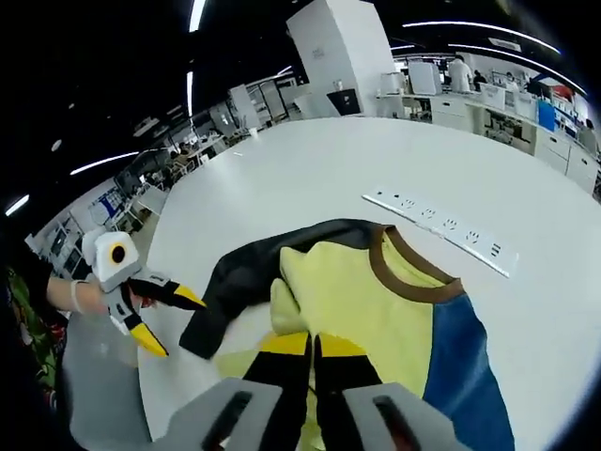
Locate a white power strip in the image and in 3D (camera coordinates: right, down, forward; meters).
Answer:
(441,228), at (0.199, -0.019, 0.256)

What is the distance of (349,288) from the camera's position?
23.3 cm

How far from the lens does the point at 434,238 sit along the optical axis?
0.823ft

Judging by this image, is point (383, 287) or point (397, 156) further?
point (397, 156)

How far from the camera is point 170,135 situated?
3843 millimetres

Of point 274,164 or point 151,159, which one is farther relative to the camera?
point 151,159

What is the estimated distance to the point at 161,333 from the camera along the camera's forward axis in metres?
0.270

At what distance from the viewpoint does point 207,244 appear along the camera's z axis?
0.425 metres

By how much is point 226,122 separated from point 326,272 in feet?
19.398

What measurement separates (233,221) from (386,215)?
1.145ft

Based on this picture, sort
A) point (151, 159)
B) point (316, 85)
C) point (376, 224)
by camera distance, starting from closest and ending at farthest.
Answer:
point (376, 224), point (316, 85), point (151, 159)

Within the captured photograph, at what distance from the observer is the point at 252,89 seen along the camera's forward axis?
425.6 centimetres

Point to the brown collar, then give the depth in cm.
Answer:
(398,268), 23.3 cm

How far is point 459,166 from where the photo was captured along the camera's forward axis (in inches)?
14.01

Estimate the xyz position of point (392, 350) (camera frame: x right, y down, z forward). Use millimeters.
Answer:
(82, 110, 166)

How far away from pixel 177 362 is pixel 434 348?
0.352 m

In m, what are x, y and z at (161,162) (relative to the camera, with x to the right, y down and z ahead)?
(-3.989, -2.115, 3.870)

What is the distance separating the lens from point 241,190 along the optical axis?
595mm

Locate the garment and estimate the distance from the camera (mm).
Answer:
(376, 301), 213 mm

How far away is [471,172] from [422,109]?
7.886 feet
